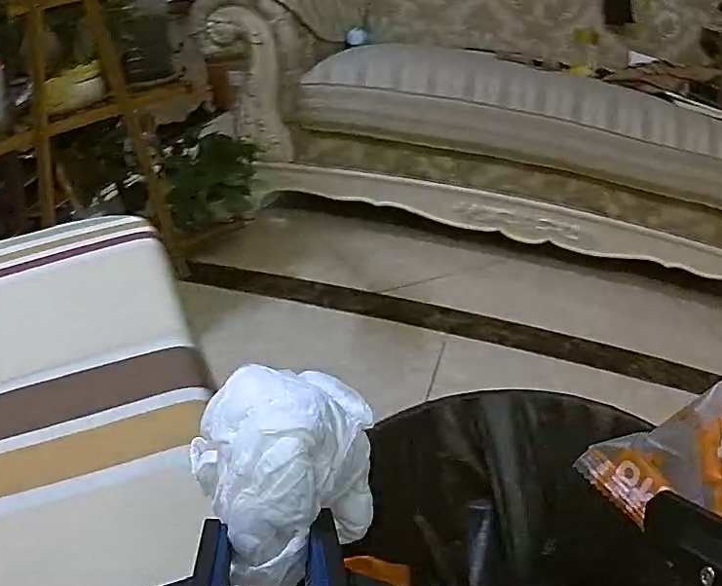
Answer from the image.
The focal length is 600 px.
the plant shelf at (87, 119) depth estimate: 1.111m
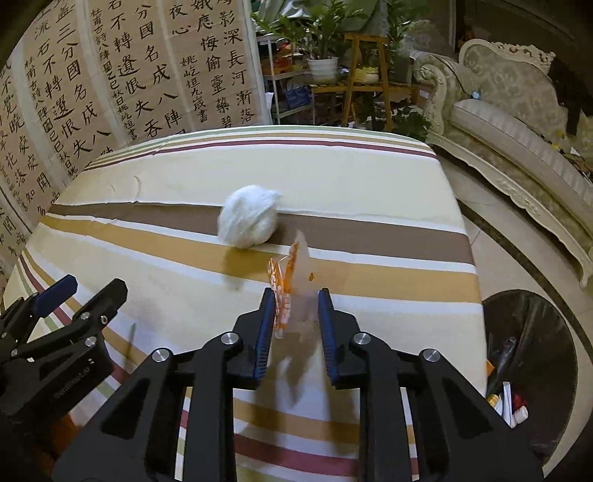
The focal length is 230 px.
point (456, 306) depth estimate: 0.116m
